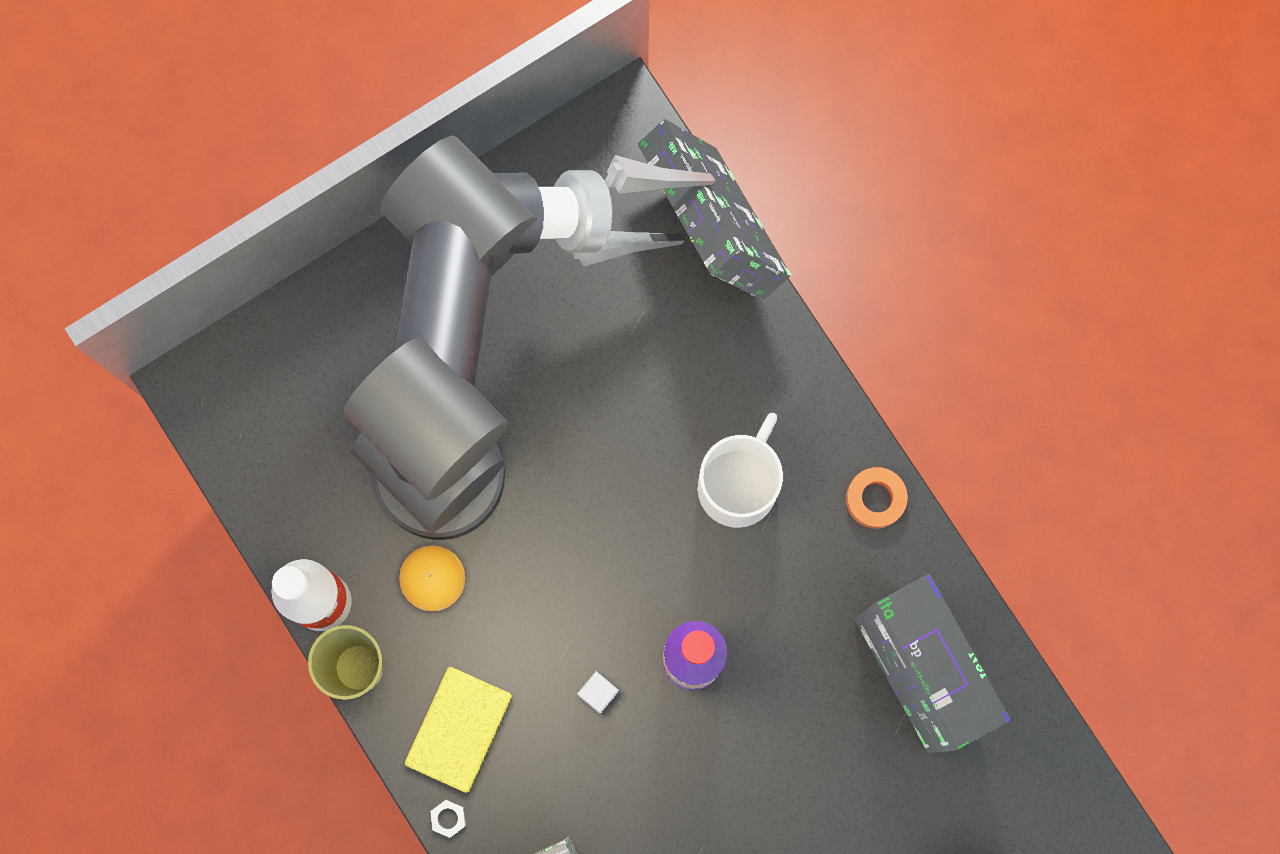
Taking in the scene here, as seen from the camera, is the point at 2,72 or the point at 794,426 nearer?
the point at 794,426

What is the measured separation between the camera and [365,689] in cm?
227.0

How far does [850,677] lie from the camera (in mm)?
2385

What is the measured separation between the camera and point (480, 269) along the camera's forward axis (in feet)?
7.07

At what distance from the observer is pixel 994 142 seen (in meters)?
3.35

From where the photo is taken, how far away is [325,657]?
2.33 meters

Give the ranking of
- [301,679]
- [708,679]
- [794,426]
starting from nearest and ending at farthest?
[708,679] < [794,426] < [301,679]

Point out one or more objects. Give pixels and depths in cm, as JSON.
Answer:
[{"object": "sponge", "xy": [458, 729], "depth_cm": 235.0}, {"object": "bottle", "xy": [694, 655], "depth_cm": 215.7}]

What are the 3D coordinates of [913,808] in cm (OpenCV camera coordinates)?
(27.4, 38.2, 236.5)

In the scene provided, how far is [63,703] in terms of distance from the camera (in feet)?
10.60

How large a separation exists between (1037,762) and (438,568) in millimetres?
631

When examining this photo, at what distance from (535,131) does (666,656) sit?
0.59 metres

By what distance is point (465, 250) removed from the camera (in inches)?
84.64

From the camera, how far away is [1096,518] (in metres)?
3.27

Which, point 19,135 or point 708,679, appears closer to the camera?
point 708,679

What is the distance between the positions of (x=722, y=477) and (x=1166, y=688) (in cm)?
108.6

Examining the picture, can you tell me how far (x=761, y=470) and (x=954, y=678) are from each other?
35.0 cm

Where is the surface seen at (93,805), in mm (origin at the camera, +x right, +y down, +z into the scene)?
(-742, 514, 3210)
